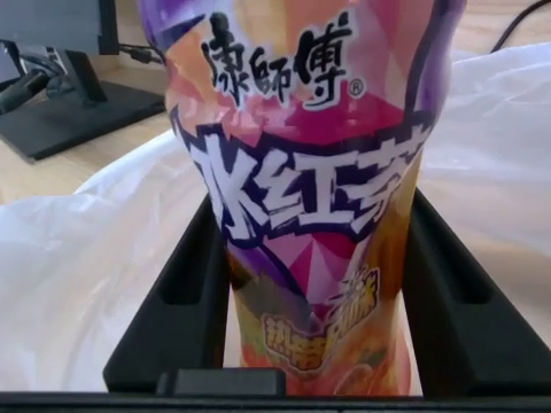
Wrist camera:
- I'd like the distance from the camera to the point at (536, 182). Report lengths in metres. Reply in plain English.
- Along the camera's viewing axis, the point at (536, 182) is 0.157 metres out.
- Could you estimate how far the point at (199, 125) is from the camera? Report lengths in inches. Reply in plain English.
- The z-distance from the camera to the point at (199, 125) is 2.7 inches.
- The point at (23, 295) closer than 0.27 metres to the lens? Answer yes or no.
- yes
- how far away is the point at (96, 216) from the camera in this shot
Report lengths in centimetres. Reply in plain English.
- The point at (96, 216) sits 13.8 centimetres from the camera.
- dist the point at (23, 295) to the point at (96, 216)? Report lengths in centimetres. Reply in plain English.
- The distance of the point at (23, 295) from the point at (96, 216) is about 3.4 centimetres.
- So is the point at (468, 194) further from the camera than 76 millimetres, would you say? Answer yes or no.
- yes
